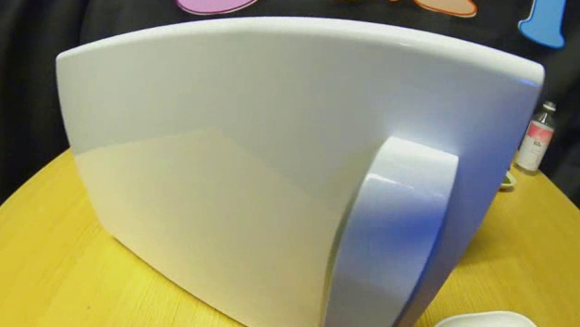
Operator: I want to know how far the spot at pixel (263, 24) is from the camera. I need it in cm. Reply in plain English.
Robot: I'd estimate 8.2 centimetres.
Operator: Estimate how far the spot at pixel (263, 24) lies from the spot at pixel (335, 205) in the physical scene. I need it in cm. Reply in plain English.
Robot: My estimate is 7.0 centimetres.
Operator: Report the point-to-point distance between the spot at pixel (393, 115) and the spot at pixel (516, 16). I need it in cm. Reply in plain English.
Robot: Estimated: 69.9 centimetres.
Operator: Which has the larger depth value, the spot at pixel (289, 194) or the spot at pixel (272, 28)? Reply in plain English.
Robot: It would be the spot at pixel (289, 194).
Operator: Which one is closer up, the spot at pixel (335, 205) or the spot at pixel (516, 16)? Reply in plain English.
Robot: The spot at pixel (335, 205) is nearer.
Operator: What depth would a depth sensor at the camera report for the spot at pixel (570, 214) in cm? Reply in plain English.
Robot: It's roughly 34.7 centimetres from the lens.
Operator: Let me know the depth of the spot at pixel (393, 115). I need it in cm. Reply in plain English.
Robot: 7.3 centimetres.
